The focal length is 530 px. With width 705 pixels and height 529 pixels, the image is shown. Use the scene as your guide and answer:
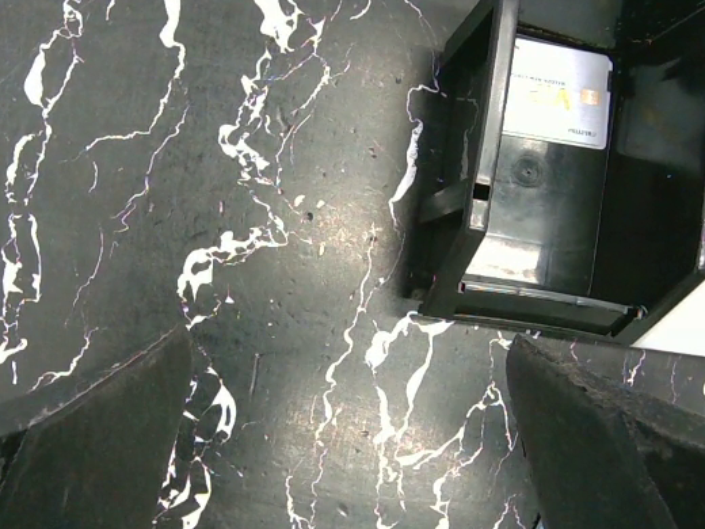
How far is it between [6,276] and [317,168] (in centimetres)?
16.8

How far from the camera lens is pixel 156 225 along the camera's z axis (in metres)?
0.278

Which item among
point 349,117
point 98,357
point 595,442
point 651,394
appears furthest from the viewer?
point 651,394

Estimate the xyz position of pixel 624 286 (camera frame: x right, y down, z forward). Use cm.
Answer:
(14.6, 1.2, 28.3)

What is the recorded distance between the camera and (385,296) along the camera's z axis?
295mm

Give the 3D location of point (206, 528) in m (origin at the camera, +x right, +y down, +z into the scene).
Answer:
(-0.077, 0.140, 0.277)

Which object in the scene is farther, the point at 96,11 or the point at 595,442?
the point at 96,11

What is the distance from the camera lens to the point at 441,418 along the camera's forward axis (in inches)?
11.72

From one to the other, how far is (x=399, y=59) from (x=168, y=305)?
0.607 feet

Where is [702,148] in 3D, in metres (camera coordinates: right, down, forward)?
(0.162, -0.054, 0.244)

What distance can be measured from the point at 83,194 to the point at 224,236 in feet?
0.244

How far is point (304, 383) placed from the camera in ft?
0.941

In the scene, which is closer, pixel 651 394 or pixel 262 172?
pixel 262 172

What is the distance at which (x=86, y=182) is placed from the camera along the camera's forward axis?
0.273m

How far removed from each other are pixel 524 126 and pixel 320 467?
22.3 cm

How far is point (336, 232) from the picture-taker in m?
0.292

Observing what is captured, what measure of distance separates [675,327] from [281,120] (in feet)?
0.768

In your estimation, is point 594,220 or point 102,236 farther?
point 594,220

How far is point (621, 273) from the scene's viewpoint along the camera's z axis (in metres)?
0.287

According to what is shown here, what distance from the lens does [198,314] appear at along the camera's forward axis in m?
0.280

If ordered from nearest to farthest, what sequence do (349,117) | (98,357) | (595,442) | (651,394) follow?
(595,442)
(98,357)
(349,117)
(651,394)

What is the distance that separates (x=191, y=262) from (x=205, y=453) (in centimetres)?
10.1

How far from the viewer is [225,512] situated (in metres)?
0.279
